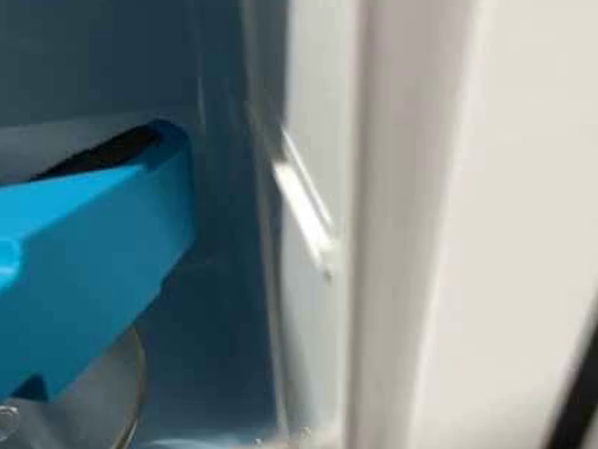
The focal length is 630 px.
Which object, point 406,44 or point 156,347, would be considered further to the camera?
point 156,347

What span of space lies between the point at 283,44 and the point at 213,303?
0.741 feet

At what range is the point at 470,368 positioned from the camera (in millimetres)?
111

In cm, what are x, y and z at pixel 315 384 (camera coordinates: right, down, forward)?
(0.4, 4.2, 16.5)

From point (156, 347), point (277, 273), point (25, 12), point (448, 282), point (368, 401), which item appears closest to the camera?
point (448, 282)

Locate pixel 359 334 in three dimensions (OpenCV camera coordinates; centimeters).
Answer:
(1.2, 2.2, 12.2)

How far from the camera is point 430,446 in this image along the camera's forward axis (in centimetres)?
12.6

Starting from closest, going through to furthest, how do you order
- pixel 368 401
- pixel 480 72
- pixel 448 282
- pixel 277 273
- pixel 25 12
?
pixel 480 72 → pixel 448 282 → pixel 368 401 → pixel 277 273 → pixel 25 12

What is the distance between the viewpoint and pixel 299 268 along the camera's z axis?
0.526ft

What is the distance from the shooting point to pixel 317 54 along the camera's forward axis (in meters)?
0.109

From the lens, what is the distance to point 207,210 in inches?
13.24

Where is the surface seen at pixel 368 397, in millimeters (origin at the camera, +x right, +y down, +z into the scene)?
(15, 37, 135)

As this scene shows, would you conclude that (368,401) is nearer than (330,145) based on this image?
No

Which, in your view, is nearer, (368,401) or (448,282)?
(448,282)

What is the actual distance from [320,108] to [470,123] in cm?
3.3

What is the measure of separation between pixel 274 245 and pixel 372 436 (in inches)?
2.77

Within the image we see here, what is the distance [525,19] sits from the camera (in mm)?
78

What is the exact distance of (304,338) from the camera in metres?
0.172

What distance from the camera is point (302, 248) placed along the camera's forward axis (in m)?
0.151

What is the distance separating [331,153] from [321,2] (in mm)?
24

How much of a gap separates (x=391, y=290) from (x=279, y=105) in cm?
5.3

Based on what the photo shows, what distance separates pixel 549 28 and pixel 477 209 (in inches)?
1.08

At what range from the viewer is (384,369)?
0.128 meters
